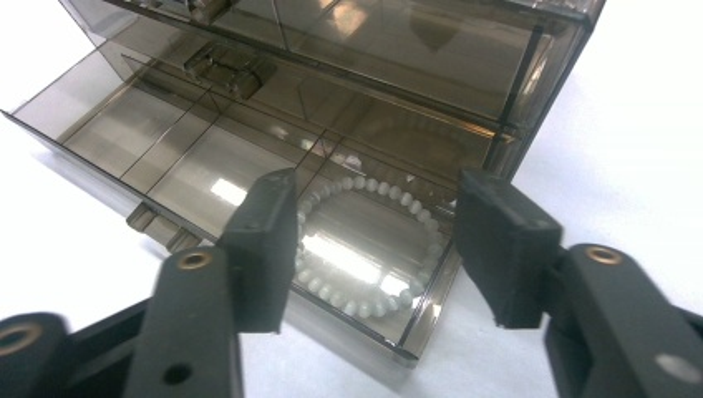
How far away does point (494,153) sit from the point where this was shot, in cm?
Approximately 10.0 cm.
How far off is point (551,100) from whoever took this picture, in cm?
It's about 8.0 cm away.
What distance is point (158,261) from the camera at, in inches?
Estimated at 6.4 in.
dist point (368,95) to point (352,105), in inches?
It's about 0.5 in.
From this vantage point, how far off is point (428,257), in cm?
Approximately 15.0 cm.
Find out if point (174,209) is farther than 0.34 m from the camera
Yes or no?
No.
